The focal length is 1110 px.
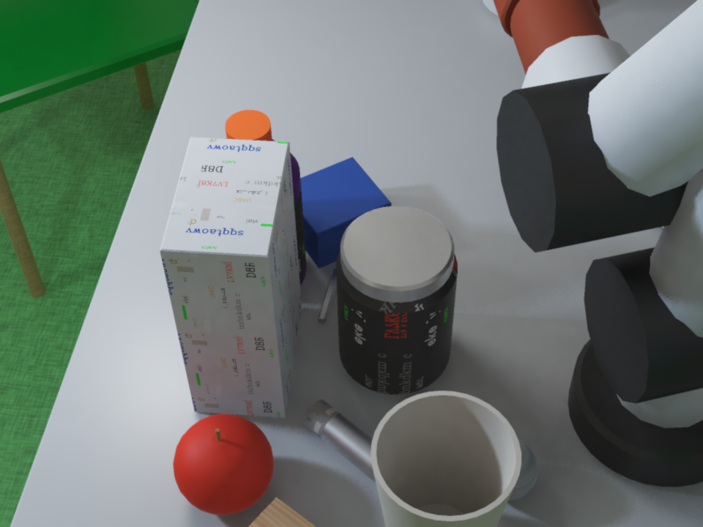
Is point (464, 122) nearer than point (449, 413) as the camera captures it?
No

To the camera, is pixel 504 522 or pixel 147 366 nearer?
pixel 504 522

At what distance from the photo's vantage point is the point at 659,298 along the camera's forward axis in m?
0.625

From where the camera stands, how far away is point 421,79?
98.4 cm

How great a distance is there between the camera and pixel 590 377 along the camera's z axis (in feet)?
2.394

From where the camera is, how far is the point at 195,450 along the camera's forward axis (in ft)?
2.212

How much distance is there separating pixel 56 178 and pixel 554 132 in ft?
6.010

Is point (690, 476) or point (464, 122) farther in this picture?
point (464, 122)

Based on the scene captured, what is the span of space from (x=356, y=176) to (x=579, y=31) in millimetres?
245

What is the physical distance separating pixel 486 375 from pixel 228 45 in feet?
1.392

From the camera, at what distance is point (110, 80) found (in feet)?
8.032

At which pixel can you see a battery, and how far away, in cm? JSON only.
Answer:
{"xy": [340, 435], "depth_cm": 72.1}

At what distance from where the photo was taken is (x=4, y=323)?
78.99 inches

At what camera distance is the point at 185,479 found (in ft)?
2.214

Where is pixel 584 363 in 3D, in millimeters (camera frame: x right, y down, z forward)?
(154, 66, 737)

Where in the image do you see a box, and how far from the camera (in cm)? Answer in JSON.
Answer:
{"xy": [335, 206], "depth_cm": 82.8}

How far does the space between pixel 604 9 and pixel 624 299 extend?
0.490 metres

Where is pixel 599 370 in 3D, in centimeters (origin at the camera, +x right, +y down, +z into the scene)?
(16.3, 7.1, 73.3)

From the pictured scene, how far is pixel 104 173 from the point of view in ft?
7.404
